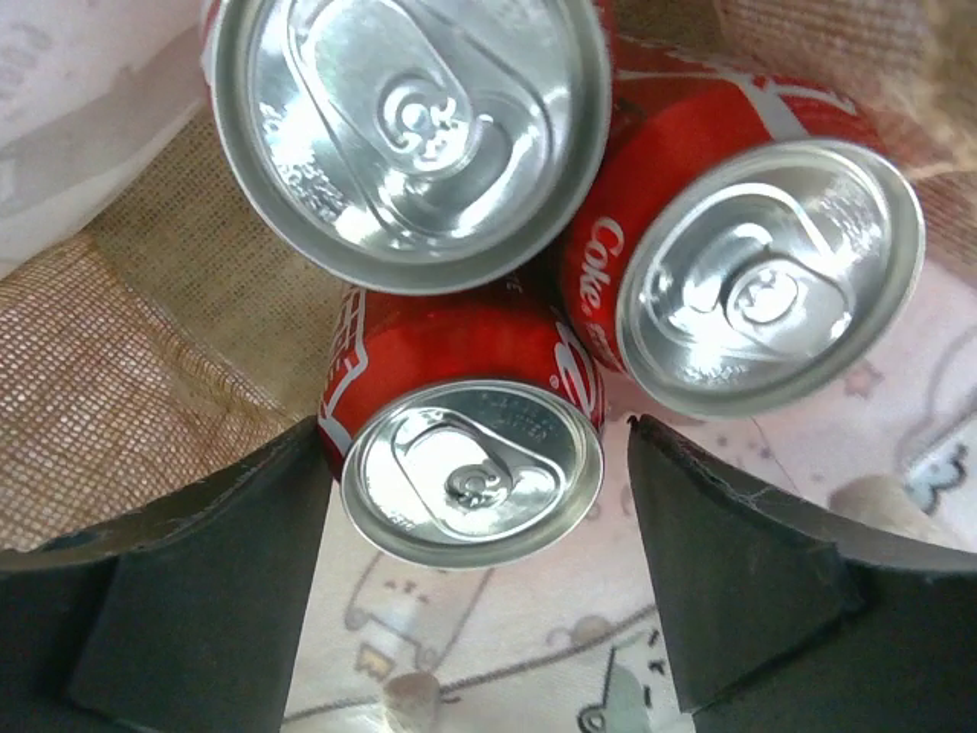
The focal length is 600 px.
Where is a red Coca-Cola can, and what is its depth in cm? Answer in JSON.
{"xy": [463, 408], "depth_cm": 10.9}
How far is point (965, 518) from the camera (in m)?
0.095
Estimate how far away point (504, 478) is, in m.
0.118
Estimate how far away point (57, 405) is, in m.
0.141
